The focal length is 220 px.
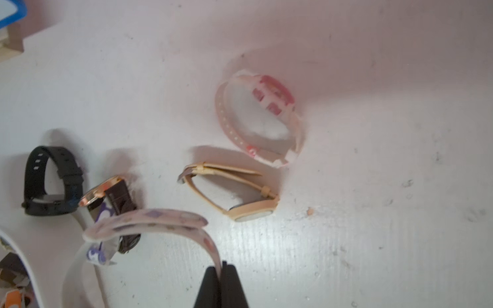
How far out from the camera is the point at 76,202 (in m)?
0.21

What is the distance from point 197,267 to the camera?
0.699 feet

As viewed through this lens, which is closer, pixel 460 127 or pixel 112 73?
pixel 460 127

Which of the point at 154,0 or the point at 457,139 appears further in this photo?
the point at 154,0

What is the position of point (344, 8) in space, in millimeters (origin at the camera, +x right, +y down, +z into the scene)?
(60, -84, 144)

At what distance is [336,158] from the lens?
16.4 centimetres

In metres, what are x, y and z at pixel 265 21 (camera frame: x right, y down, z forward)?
(0.012, -0.085, 0.155)

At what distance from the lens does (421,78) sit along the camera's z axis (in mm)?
144

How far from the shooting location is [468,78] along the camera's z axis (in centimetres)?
13.9

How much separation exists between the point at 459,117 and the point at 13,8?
1.019ft

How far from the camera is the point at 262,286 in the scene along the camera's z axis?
201mm

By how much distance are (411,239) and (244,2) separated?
191 millimetres

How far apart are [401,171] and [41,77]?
33.1 cm

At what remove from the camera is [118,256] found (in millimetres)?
237

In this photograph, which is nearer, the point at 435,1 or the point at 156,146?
the point at 435,1

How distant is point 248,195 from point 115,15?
18.1 centimetres

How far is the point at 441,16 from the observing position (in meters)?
0.14
